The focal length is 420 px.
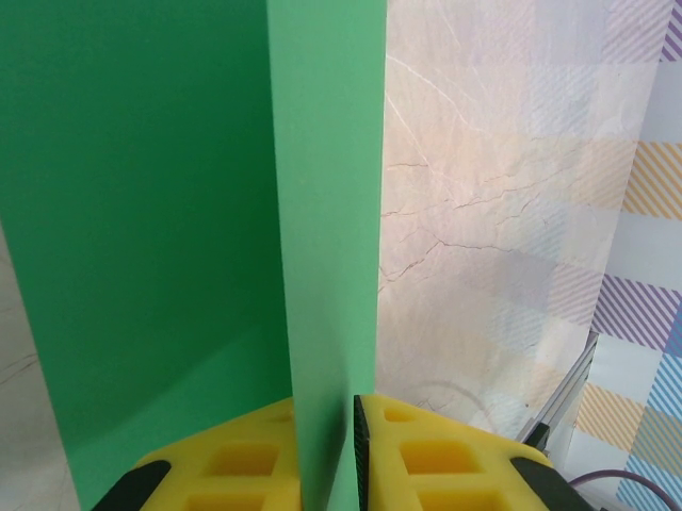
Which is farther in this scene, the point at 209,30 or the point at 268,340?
the point at 268,340

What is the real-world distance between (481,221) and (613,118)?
233mm

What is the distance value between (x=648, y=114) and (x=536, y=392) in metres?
0.347

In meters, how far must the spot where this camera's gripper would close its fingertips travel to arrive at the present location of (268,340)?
0.032

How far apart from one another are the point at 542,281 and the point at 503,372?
2.97 inches

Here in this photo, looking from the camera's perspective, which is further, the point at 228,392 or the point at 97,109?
the point at 228,392

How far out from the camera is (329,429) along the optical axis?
76 mm

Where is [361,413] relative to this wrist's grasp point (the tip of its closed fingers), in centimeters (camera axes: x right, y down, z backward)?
(0.4, -0.6, 1.4)

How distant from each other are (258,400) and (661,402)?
641mm

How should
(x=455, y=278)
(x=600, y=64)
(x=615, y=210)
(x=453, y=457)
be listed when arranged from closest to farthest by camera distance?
(x=453, y=457), (x=455, y=278), (x=600, y=64), (x=615, y=210)

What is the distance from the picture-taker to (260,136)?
97 mm

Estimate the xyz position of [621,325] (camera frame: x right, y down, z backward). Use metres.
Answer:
(0.383, 0.091, -0.553)

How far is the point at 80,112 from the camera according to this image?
0.234ft

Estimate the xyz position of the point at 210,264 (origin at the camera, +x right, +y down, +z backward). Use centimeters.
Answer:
(-2.9, 0.2, -9.7)

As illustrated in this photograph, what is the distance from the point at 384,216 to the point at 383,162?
1.9cm

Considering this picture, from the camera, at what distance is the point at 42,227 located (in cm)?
7.2

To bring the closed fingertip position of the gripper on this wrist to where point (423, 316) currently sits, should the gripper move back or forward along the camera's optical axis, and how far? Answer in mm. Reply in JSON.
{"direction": "forward", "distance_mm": 94}

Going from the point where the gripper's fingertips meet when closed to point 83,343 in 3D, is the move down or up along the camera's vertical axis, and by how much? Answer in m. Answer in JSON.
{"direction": "up", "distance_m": 0.018}

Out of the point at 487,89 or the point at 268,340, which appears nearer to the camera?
the point at 268,340

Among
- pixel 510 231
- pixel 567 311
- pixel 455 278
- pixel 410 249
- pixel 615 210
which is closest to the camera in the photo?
pixel 410 249

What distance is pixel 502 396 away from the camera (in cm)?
31.5

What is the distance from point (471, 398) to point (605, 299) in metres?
0.406

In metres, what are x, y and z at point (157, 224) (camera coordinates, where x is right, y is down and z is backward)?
(-0.037, -0.007, -0.086)

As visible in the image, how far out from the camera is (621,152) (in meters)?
0.400

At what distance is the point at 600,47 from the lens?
273 mm

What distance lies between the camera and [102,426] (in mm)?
90

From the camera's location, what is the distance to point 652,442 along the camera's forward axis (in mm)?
565
